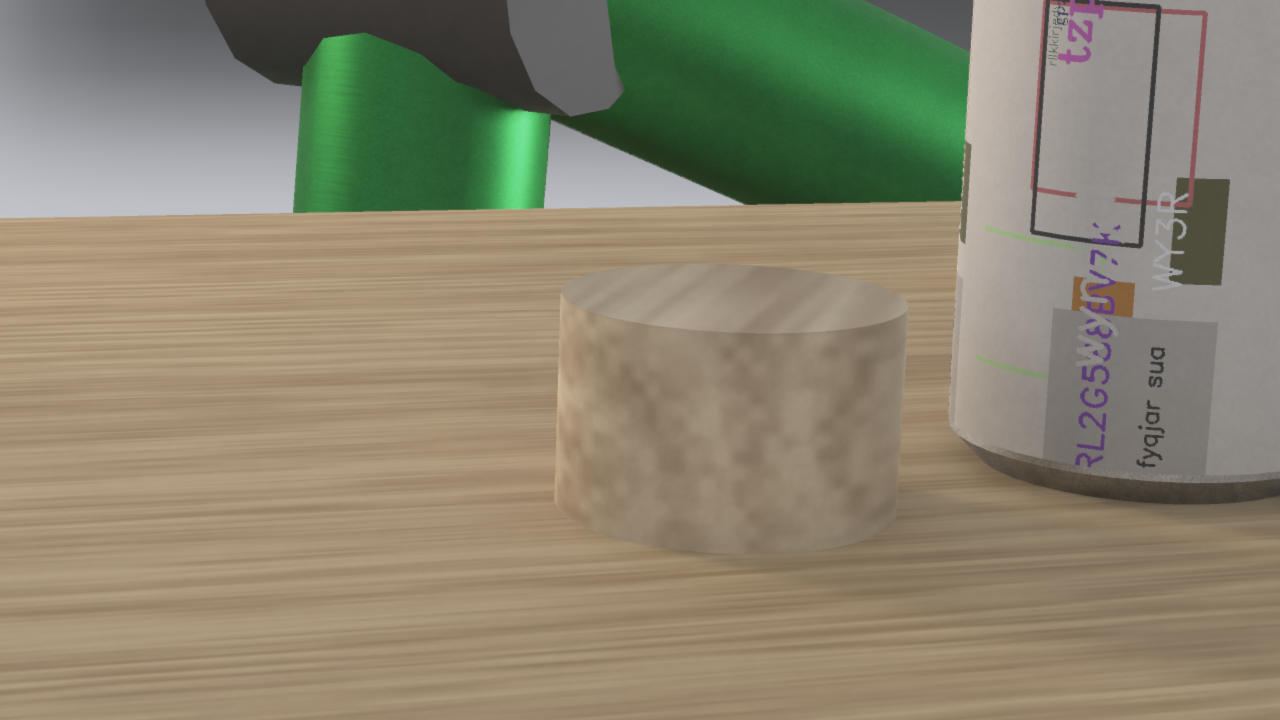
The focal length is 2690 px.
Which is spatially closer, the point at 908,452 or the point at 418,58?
the point at 908,452

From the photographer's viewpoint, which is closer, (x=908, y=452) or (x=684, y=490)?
(x=684, y=490)

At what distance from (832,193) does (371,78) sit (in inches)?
5.21

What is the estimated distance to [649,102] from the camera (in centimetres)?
68.3

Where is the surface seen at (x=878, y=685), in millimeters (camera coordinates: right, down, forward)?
(25, 33, 277)

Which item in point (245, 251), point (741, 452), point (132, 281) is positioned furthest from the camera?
point (245, 251)

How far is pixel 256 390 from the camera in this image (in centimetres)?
39.3

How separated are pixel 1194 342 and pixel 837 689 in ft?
0.294

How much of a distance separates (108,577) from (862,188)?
431 millimetres

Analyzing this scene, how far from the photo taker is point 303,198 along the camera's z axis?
0.672m

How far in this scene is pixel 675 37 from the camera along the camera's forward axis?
675mm

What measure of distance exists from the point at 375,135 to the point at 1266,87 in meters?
0.350

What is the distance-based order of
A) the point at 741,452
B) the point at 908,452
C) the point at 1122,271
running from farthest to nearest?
1. the point at 908,452
2. the point at 1122,271
3. the point at 741,452

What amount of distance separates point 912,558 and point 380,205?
353 millimetres

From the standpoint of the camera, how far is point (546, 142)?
67.6 cm

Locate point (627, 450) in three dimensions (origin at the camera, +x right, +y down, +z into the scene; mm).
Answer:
(-1, 11, 322)

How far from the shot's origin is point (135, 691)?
0.877 ft

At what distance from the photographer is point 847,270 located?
50.2 centimetres

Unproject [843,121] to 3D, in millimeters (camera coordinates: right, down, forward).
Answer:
(53, -62, 700)

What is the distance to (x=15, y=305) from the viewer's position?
44.5 cm

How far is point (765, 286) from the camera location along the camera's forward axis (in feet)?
1.124

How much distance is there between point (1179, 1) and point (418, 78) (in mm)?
341
